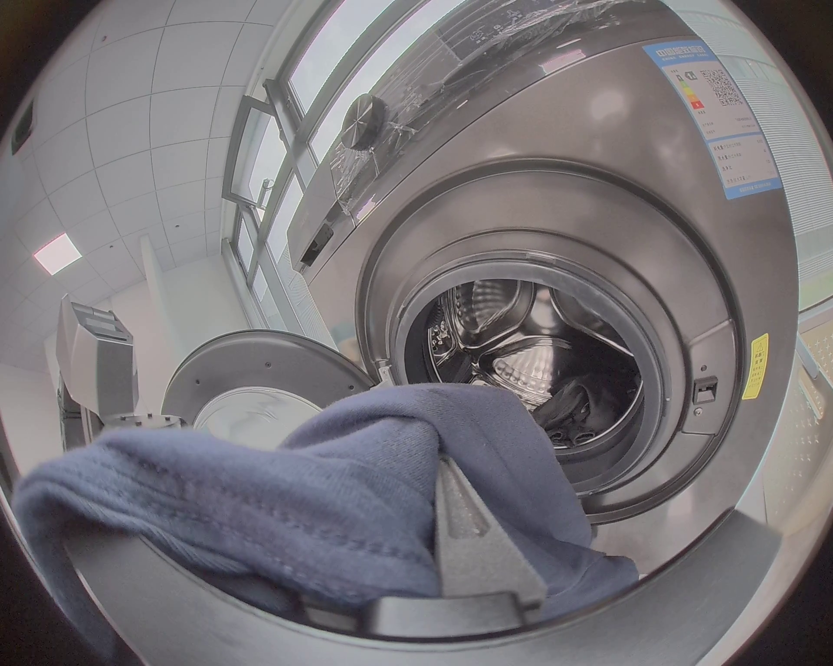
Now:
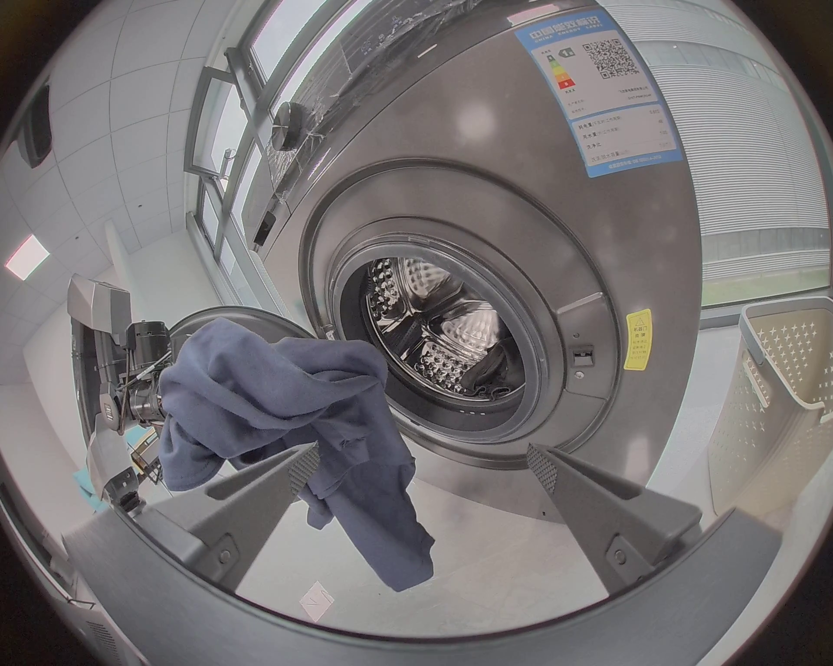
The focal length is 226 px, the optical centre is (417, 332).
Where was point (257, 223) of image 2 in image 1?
[307, 240]
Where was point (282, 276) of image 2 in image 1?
[331, 301]
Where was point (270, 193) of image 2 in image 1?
[332, 202]
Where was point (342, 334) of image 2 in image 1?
[402, 372]
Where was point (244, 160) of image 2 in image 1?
[282, 190]
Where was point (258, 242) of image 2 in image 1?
[305, 262]
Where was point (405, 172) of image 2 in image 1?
[527, 174]
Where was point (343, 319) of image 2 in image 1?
[406, 353]
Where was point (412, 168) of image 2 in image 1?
[538, 170]
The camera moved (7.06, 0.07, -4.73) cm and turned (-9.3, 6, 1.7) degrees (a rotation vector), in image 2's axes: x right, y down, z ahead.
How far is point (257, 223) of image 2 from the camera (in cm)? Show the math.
Match in image 1: (307, 240)
Lens distortion: too large to triangulate
Depth ≈ 30.9 cm
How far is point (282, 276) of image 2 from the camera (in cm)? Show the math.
Match in image 1: (331, 301)
Lens distortion: too large to triangulate
Depth ≈ 37.5 cm
